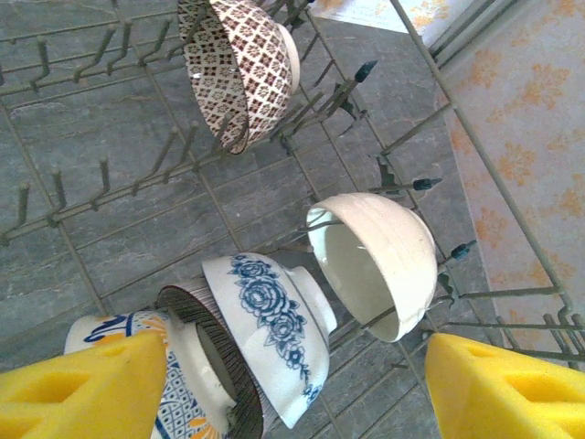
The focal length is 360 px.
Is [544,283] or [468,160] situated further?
[468,160]

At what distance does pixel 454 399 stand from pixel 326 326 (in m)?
0.148

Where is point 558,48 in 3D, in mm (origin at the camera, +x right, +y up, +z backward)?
(298, 191, -402)

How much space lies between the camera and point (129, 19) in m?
0.342

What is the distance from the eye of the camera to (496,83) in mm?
475

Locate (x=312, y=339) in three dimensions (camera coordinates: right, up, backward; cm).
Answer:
(0.9, -6.9, -19.9)

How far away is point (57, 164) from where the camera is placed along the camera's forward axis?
0.295m

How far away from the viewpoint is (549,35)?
1.347ft

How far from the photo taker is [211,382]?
0.615 feet

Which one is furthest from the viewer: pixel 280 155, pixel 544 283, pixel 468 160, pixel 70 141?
pixel 468 160

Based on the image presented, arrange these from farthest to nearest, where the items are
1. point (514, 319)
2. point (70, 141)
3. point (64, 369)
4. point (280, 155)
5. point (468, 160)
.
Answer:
point (468, 160) → point (514, 319) → point (280, 155) → point (70, 141) → point (64, 369)

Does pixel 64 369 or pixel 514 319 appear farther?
pixel 514 319

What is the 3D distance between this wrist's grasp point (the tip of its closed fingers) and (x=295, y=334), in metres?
0.103

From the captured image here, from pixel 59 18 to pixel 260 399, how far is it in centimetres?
37.2

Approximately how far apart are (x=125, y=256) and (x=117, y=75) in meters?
0.173

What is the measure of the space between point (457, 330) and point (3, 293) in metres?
0.422

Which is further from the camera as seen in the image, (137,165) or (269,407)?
(137,165)

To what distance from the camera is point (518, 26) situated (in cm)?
44.3

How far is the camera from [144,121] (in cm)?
33.1

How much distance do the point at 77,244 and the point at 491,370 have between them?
0.994ft

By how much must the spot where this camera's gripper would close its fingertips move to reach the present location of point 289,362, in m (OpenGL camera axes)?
(-0.004, -0.042, -0.094)

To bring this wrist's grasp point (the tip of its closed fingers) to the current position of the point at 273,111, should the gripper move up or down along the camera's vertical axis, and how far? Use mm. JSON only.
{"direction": "up", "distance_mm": 108}

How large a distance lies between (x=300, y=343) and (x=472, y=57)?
499 mm

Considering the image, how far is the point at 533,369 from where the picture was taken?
0.071 metres

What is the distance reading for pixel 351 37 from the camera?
460 mm

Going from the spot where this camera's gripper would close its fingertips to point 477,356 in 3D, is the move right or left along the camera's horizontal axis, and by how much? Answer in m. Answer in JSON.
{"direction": "right", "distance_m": 0.039}

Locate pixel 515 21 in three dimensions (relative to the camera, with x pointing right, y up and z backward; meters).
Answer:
(0.276, 0.245, -0.445)
